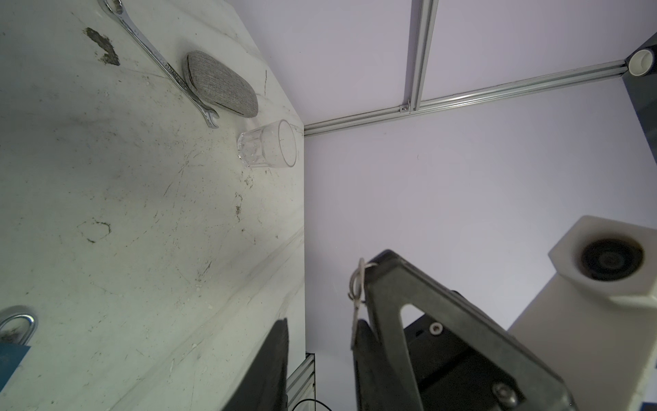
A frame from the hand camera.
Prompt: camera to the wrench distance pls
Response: 36.2 centimeters

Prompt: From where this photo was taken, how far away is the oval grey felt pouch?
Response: 33.6 centimeters

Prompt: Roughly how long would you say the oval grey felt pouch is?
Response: 14.3 centimeters

